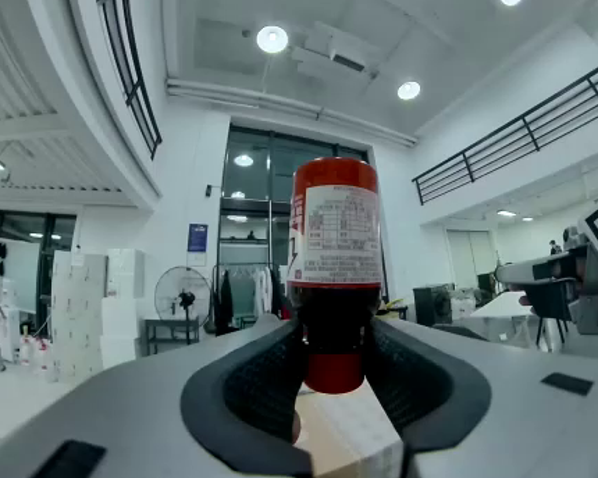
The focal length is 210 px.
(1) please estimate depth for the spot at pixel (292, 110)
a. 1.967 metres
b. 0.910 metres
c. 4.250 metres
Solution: c
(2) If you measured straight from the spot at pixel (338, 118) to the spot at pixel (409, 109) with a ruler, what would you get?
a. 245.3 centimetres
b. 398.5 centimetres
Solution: a
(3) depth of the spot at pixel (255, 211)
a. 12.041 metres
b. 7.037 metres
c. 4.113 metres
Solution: c
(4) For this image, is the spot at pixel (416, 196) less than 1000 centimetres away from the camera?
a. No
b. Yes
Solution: b
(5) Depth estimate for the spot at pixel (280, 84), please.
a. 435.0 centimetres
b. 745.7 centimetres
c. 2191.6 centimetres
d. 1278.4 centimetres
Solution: a
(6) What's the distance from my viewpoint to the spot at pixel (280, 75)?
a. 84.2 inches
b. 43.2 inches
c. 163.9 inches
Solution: c
